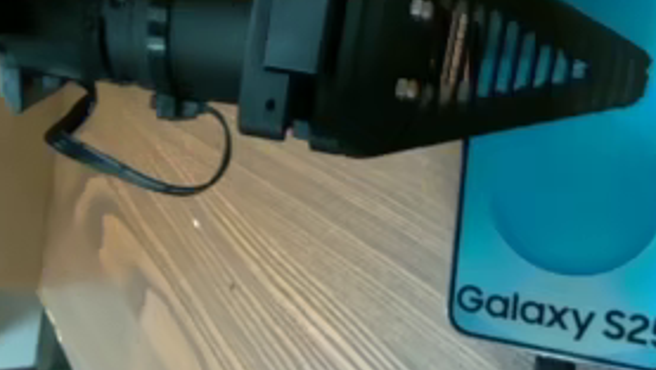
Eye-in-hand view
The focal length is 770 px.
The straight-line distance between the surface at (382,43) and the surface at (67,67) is 0.093 m.
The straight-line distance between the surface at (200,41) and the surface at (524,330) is 0.137 m.
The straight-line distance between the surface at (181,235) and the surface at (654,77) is 0.378 m.
